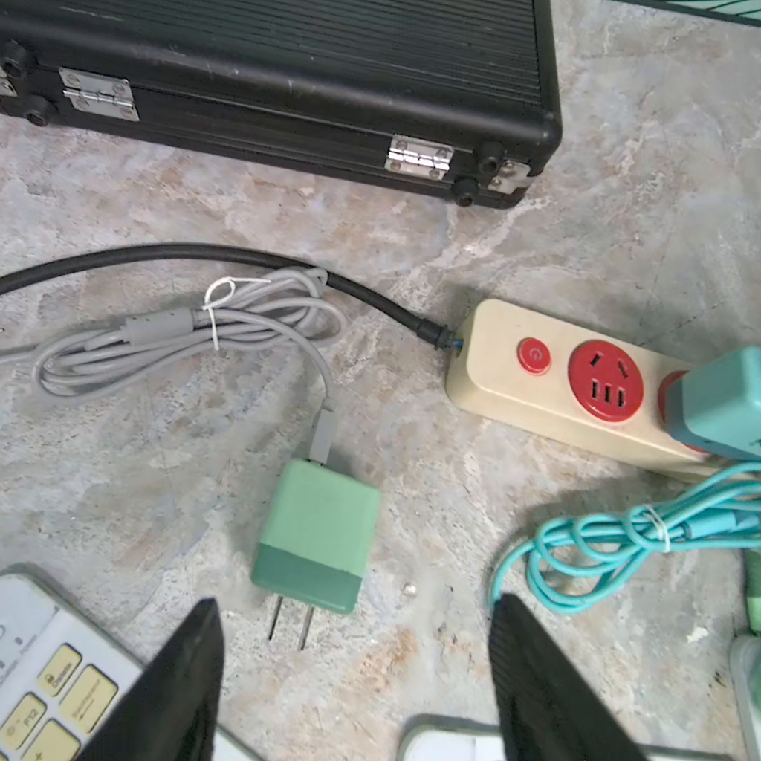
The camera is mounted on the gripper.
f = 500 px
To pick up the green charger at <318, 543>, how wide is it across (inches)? 1.6in.
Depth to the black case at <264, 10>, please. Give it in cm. 25.0cm.
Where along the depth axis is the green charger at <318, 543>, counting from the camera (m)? 0.190m.
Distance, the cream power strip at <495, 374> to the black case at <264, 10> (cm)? 20.2cm.
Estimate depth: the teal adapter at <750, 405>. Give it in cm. 18.8cm.
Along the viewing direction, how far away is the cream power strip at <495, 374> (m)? 0.230m.
